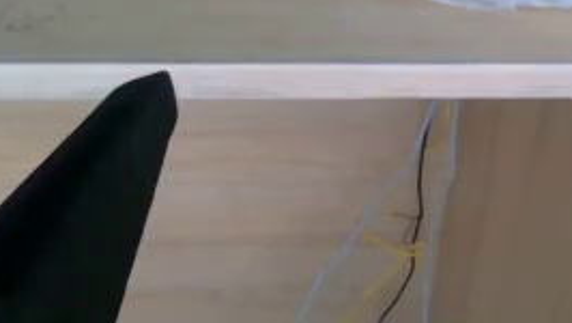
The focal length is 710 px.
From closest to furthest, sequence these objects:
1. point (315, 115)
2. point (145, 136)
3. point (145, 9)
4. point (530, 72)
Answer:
point (145, 136)
point (530, 72)
point (145, 9)
point (315, 115)

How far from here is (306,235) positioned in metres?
1.037

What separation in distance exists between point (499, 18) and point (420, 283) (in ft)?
2.576

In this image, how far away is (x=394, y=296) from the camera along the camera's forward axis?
109.3 centimetres

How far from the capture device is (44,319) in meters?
0.090

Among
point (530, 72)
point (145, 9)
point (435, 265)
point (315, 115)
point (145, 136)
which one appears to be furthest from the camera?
point (435, 265)

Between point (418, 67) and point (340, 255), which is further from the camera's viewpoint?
point (340, 255)

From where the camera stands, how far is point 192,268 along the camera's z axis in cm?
109.1

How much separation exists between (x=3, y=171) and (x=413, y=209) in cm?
54.4

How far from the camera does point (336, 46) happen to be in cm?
30.9

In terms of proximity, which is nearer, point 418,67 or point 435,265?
point 418,67

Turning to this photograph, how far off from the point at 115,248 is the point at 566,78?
0.242 metres

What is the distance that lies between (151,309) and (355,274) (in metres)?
0.329

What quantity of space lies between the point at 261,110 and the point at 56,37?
57.8 centimetres

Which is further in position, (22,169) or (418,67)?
(22,169)

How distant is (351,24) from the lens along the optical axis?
0.326 meters

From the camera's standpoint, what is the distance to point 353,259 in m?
1.050

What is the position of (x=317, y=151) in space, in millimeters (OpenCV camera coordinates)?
(42, -11, 936)

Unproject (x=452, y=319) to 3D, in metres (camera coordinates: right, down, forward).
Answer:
(0.225, 0.215, 0.939)

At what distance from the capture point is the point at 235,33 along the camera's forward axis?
323 mm

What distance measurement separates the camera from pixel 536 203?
599 mm

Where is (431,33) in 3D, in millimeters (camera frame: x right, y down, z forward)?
(67, -59, 318)

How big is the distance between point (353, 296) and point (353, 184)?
0.728 feet
